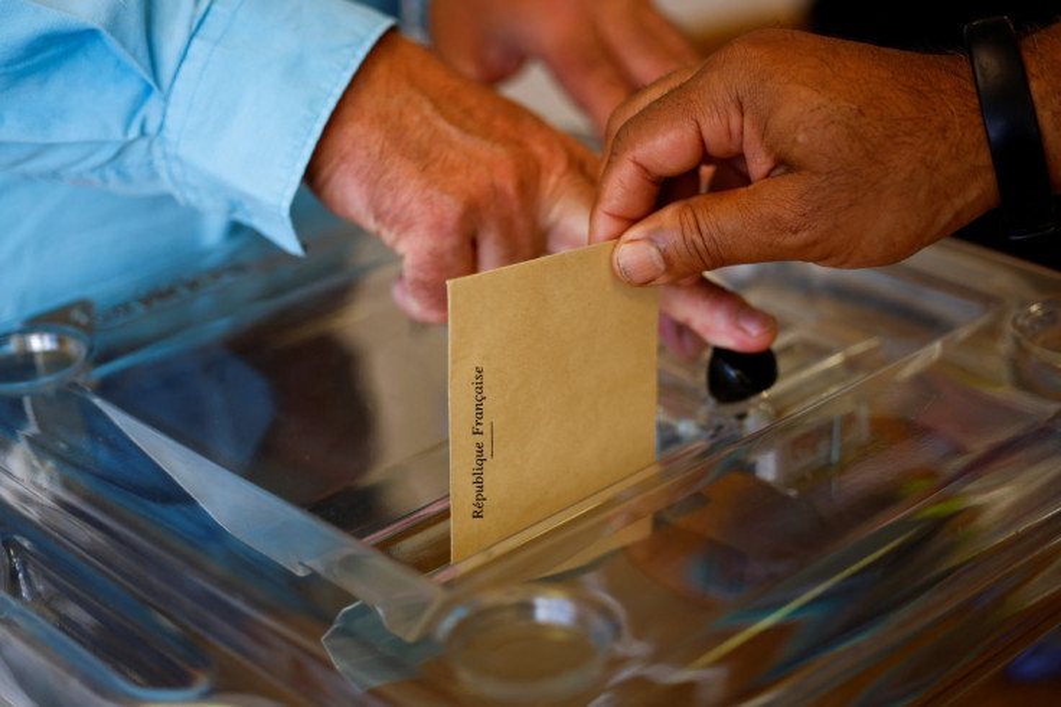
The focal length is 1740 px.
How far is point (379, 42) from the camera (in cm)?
74.9
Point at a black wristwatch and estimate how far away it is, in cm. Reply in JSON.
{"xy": [1011, 130], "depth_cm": 65.4}
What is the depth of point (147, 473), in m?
0.65
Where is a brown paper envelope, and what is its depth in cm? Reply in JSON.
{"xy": [547, 390], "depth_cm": 61.8}
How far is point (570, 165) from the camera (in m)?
0.77
